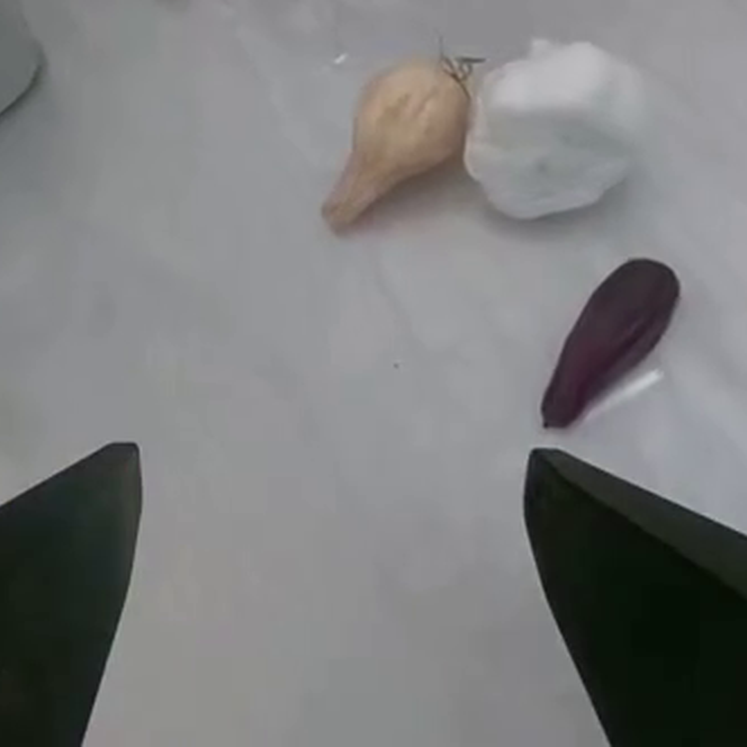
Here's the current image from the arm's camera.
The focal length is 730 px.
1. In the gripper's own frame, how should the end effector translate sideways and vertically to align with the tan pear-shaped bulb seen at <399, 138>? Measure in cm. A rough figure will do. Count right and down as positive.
[+3, -3]
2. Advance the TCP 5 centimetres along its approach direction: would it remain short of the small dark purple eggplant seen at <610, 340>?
Yes.
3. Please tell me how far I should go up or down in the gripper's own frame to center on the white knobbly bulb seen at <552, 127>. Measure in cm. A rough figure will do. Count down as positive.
-4
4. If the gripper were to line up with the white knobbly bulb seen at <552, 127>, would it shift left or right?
right
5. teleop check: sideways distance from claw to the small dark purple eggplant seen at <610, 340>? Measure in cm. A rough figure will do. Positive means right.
+9
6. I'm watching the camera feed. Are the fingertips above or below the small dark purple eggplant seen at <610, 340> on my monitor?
Below.
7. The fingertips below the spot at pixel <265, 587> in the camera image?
No.
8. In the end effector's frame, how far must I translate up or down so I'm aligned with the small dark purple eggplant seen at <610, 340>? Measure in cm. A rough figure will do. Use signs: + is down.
+2
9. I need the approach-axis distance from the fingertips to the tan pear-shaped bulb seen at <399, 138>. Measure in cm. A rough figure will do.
17
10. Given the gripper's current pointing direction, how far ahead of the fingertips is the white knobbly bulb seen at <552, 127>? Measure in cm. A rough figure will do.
13
